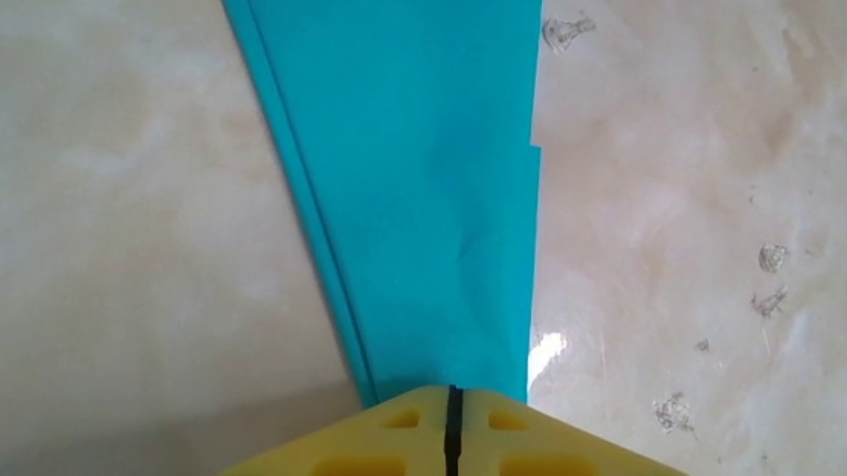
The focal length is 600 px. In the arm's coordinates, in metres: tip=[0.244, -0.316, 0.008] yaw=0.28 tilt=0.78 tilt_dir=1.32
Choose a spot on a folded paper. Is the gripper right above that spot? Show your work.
Folded paper: pixel (414, 107)
Going straight down, the gripper lands at: (452, 422)
Error right in the image: about -0.010 m
Error up in the image: about 0.049 m
Image right, in the arm's axes = (cos(yaw), sin(yaw)) = (cos(0.28), sin(0.28)) = (0.961, 0.276)
Image up, in the arm's axes = (-sin(yaw), cos(yaw)) = (-0.276, 0.961)
Move = error right * image right + error up * image up = -0.010 * (0.961, 0.276) + 0.049 * (-0.276, 0.961) = (-0.023, 0.044) m
Target = tip + move = (0.244, -0.316) + (-0.023, 0.044) = (0.221, -0.272) m
Distance to move = sqrt((-0.023)^2 + 0.044^2) = 0.050 m
Lined up (within 0.02 m)? 0.050 >= 0.02, so no
